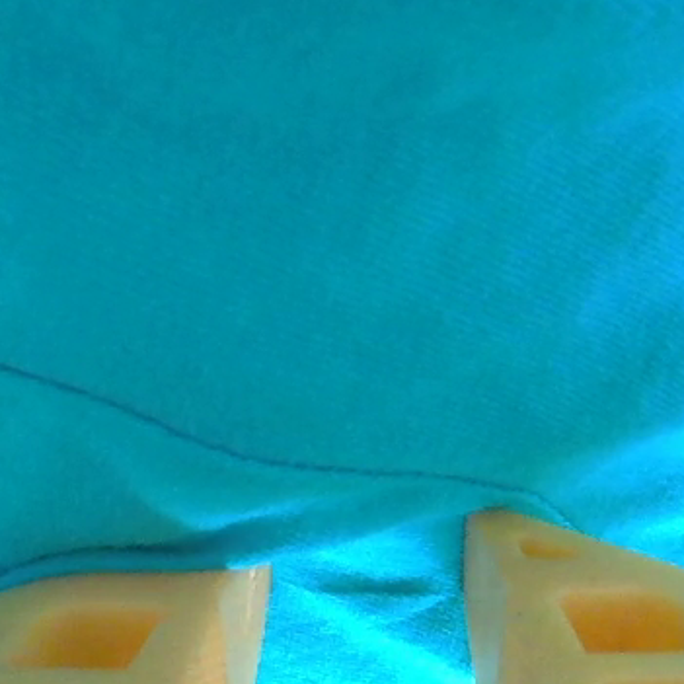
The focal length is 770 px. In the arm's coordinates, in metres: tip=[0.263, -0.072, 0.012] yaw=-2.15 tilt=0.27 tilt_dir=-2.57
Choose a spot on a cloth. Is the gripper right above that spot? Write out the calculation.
Cloth: at (299, 149)
Going straight down, the gripper lands at: (355, 553)
Offset right in the picture ≈ -0.004 m
Offset up in the picture ≈ 0.054 m
Picture right, in the arm's axes = (cos(yaw), sin(yaw)) = (cos(-2.15), sin(-2.15)) = (-0.547, -0.837)
Picture up, in the arm's axes = (-sin(yaw), cos(yaw)) = (0.837, -0.547)
Move = offset right * picture right + offset up * picture up = -0.004 * (-0.547, -0.837) + 0.054 * (0.837, -0.547) = (0.047, -0.026) m
Goal = tip + move = (0.263, -0.072) + (0.047, -0.026) = (0.310, -0.098) m
Distance to move = sqrt(0.047^2 + (-0.026)^2) = 0.054 m
Lined up (within 0.02 m)? 0.054 >= 0.02, so no
